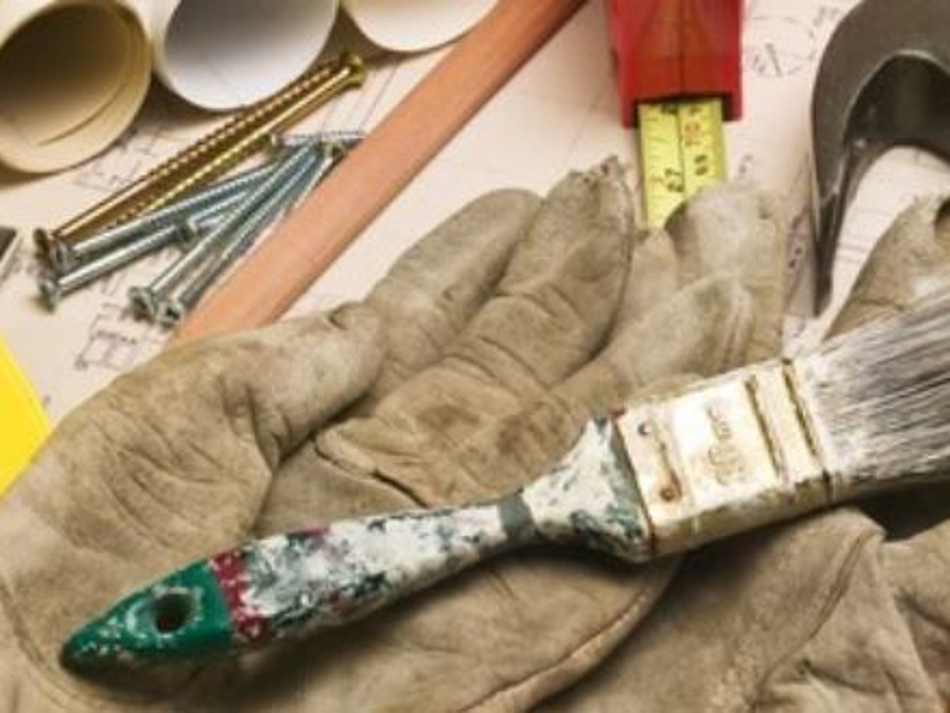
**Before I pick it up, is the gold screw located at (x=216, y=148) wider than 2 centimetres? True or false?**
false

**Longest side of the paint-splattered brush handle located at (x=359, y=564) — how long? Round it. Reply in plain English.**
The real-world length of the paint-splattered brush handle located at (x=359, y=564) comes to approximately 12 centimetres.

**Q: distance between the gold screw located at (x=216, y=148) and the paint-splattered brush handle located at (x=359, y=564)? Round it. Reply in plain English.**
The distance separating the gold screw located at (x=216, y=148) and the paint-splattered brush handle located at (x=359, y=564) is roughly 22 centimetres.

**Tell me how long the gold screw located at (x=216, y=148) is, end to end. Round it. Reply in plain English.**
Measured along its longest side, the gold screw located at (x=216, y=148) is about 10 centimetres.

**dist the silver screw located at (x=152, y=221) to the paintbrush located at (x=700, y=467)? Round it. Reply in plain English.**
The estimated distance from the paintbrush located at (x=700, y=467) to the silver screw located at (x=152, y=221) is 21 centimetres.

